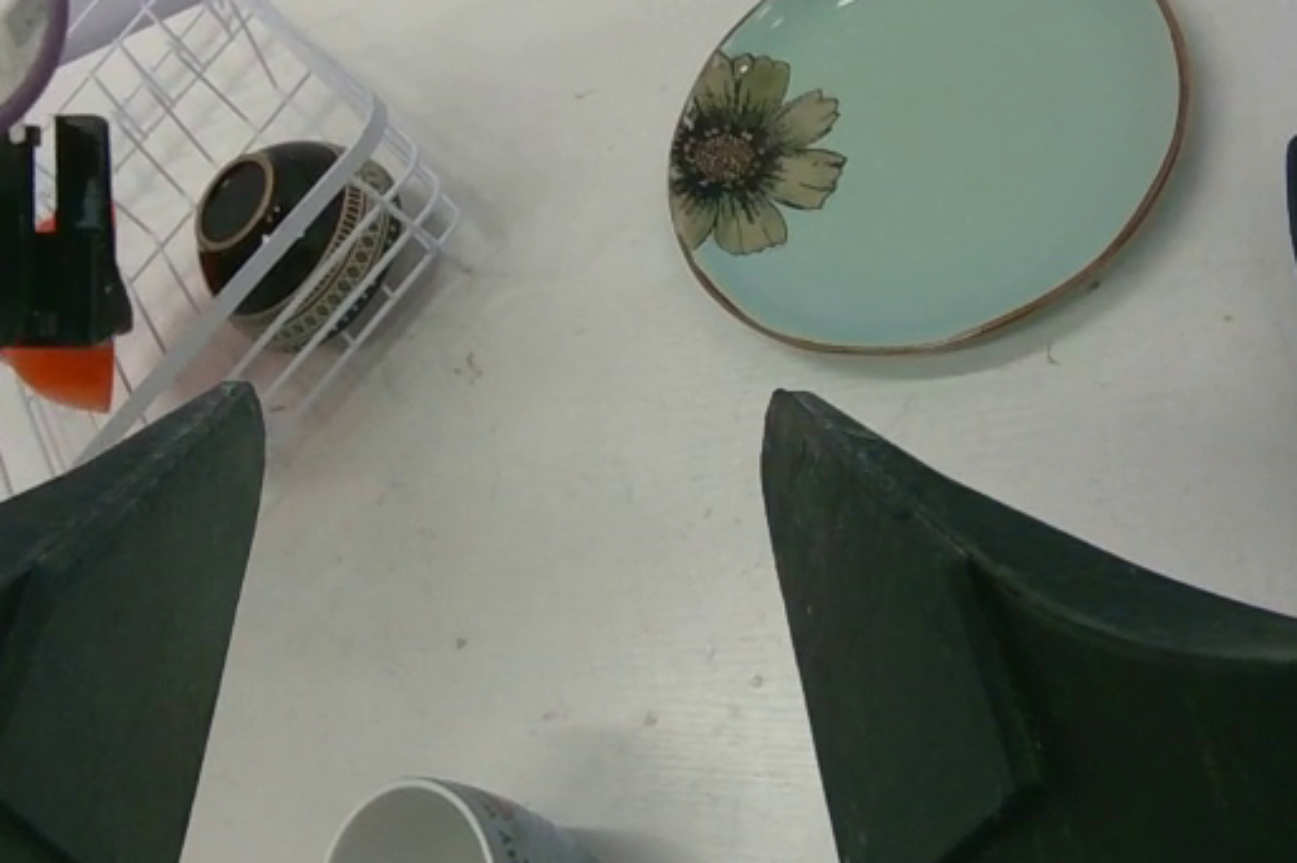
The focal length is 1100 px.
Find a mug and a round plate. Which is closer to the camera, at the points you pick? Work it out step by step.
Mug: pixel (432, 831), depth ≈ 35.3 cm
Round plate: pixel (929, 124), depth ≈ 43.8 cm
Depths: 35.3 < 43.8
Closer: mug
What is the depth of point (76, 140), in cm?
46.3
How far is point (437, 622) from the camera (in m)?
0.468
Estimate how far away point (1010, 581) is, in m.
0.081
